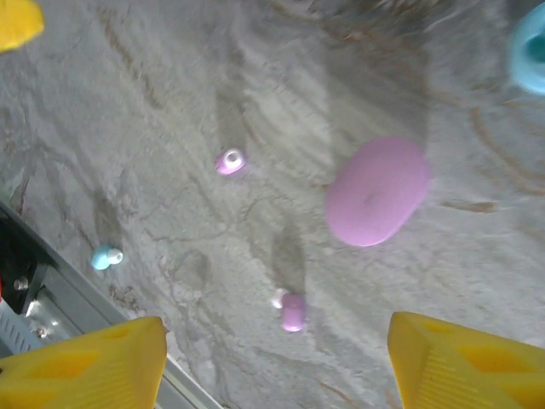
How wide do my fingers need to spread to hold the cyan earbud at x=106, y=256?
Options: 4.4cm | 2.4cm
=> 2.4cm
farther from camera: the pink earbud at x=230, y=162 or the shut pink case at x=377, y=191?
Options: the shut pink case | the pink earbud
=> the pink earbud
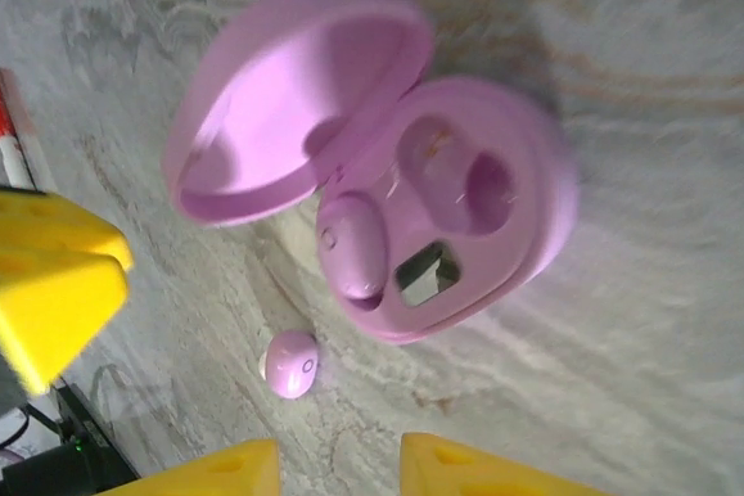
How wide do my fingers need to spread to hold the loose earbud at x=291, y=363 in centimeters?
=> 1.6cm
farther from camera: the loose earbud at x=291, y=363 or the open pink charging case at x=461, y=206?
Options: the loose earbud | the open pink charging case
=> the loose earbud
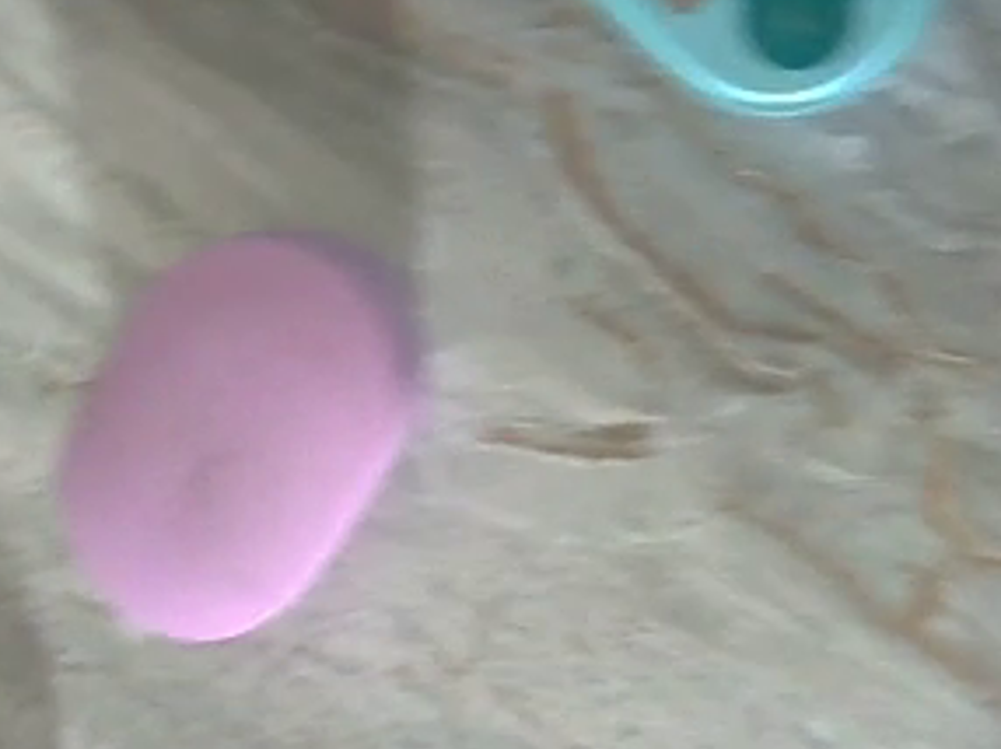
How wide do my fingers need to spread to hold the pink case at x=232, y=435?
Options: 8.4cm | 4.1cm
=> 4.1cm
